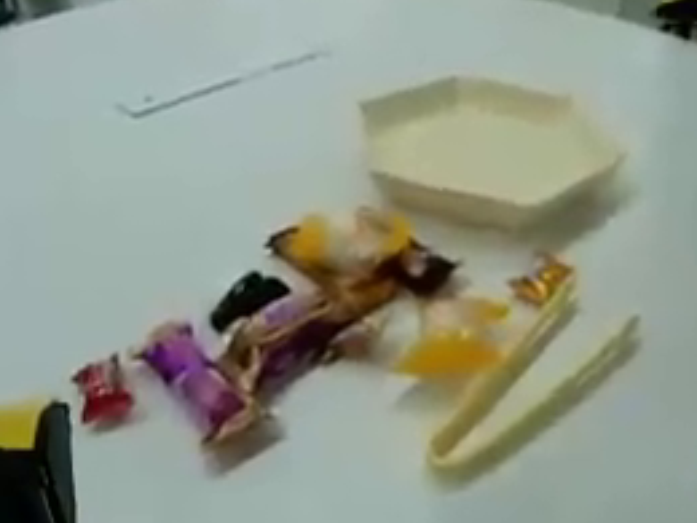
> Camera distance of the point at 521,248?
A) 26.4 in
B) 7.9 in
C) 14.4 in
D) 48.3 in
C
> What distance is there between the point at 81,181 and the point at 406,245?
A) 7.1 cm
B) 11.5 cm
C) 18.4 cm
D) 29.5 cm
D
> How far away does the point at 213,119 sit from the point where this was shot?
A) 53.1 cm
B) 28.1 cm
A
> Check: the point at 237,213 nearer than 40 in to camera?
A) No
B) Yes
B
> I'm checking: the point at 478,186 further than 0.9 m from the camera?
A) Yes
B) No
B
